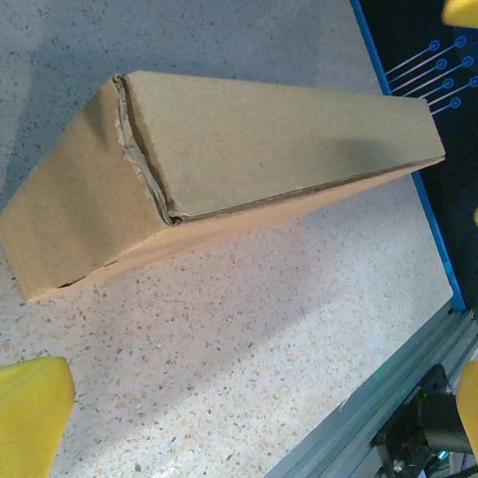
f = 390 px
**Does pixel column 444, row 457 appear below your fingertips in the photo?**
yes

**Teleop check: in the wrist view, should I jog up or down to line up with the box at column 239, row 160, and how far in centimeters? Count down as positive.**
-3.4

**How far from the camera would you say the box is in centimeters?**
13.9

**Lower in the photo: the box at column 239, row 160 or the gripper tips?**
the gripper tips

